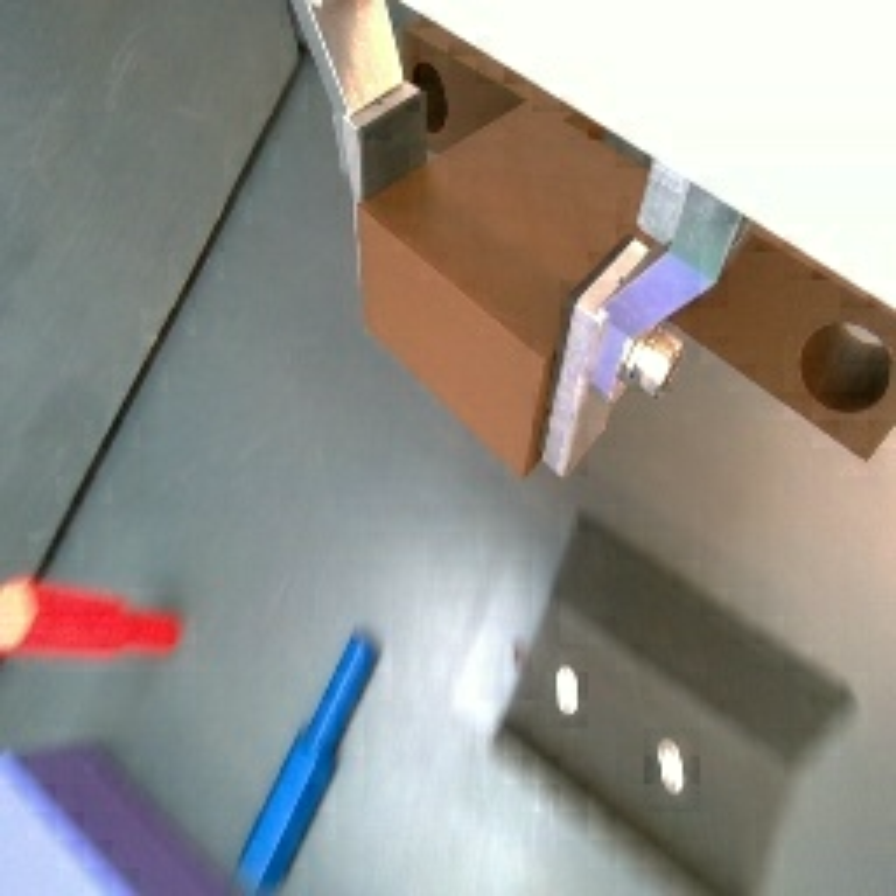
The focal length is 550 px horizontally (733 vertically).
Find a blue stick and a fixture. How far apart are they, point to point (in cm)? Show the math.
Blue stick: pixel (309, 754), depth ≈ 26.5 cm
Fixture: pixel (687, 719), depth ≈ 25.1 cm
Offset across the image ≈ 17.8 cm
Depth offset = 26.5 − 25.1 = 1.4 cm
Total distance = √(offset across the image² + depth offset²) = √(17.8² + 1.4²) = 17.9 cm
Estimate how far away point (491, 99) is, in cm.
20.0
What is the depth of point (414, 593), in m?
0.293
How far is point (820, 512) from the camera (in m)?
0.266
